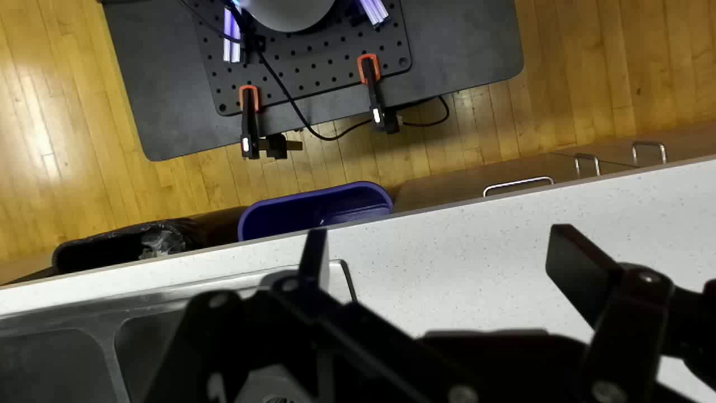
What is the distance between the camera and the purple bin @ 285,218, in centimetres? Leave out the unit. 109.3
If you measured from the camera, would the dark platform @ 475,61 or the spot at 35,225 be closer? dark platform @ 475,61
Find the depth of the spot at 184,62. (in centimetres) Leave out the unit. 62.7
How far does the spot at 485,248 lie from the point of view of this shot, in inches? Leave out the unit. 20.9
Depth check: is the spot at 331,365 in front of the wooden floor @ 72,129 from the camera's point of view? Yes
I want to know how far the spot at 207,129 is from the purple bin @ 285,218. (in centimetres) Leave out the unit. 48.3
